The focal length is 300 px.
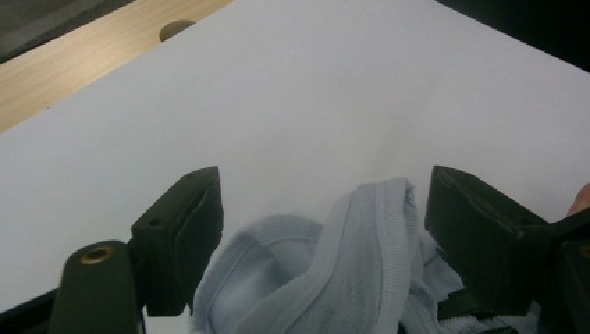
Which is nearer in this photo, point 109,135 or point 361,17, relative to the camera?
point 109,135

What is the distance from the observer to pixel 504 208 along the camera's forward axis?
0.235 feet

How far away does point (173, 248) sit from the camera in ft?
0.221

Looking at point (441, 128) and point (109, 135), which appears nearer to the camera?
point (109, 135)

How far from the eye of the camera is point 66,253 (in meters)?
0.198

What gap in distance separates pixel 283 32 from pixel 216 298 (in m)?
0.269

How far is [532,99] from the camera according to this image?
1.046 feet

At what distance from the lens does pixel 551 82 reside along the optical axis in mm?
336

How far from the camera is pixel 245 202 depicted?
228 millimetres

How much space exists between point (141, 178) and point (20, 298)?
98 millimetres

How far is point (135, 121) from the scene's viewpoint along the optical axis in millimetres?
252

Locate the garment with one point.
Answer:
(376,237)

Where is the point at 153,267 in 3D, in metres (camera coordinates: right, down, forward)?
(-0.032, 0.022, 0.067)

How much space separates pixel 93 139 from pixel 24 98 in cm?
10.8

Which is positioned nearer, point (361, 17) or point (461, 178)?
point (461, 178)

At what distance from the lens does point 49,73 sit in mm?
296

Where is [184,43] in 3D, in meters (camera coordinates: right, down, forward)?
(-0.112, -0.124, 0.303)

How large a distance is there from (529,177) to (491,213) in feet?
0.843
